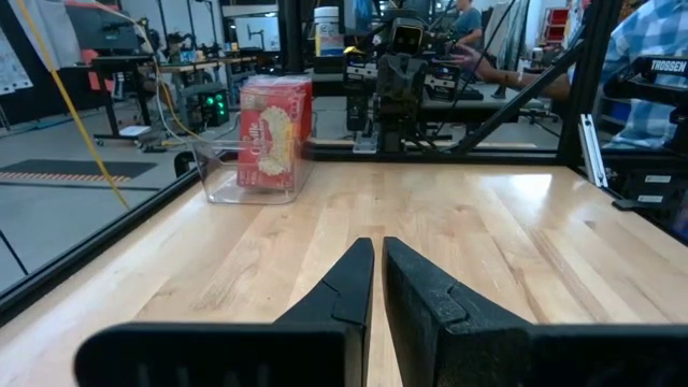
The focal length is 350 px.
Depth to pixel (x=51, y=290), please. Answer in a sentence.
The distance between the lens and pixel (x=51, y=290) is 35.8cm.
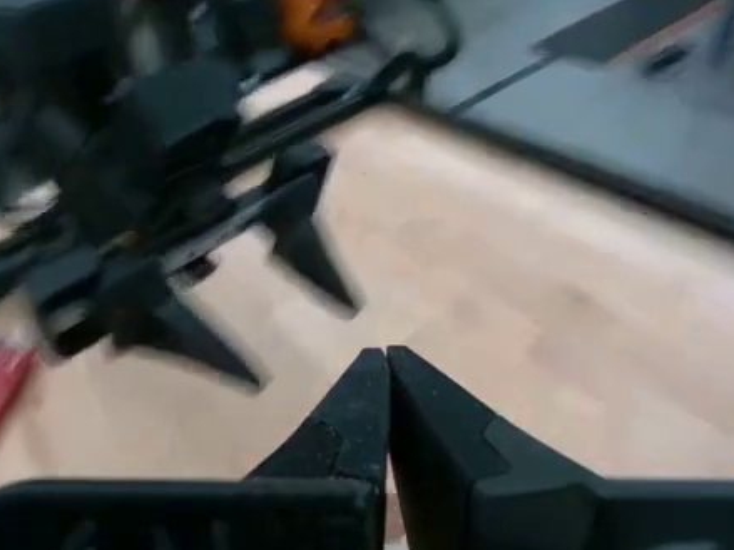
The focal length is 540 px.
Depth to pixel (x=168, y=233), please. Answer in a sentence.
The distance between the lens and pixel (x=168, y=233) is 25.6cm.
